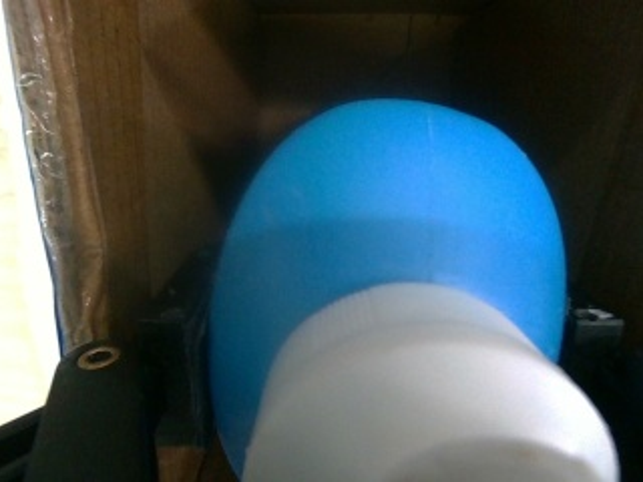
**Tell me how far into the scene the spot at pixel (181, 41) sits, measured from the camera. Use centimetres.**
9.9

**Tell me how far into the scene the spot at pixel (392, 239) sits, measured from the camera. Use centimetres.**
7.4

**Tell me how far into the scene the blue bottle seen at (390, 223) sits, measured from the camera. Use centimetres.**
7.4

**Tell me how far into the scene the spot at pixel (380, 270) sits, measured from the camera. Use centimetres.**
7.4

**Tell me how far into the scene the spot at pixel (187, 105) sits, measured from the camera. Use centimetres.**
10.6

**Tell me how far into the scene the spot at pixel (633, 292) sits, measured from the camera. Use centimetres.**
6.9

